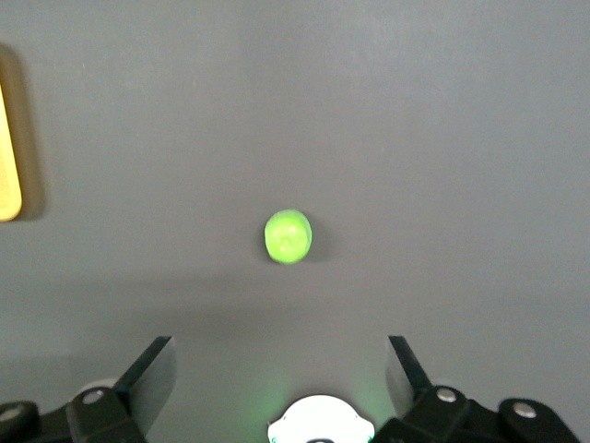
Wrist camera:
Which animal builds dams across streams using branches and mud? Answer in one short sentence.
Beavers build dams from branches and mud.
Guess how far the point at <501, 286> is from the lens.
around 58.2 centimetres
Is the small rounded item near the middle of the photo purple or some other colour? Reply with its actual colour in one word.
Green
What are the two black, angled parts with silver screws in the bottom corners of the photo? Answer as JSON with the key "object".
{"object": "gripper fingers"}
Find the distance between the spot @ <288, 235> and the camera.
around 50.4 centimetres
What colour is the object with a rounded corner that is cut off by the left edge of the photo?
Bright yellow
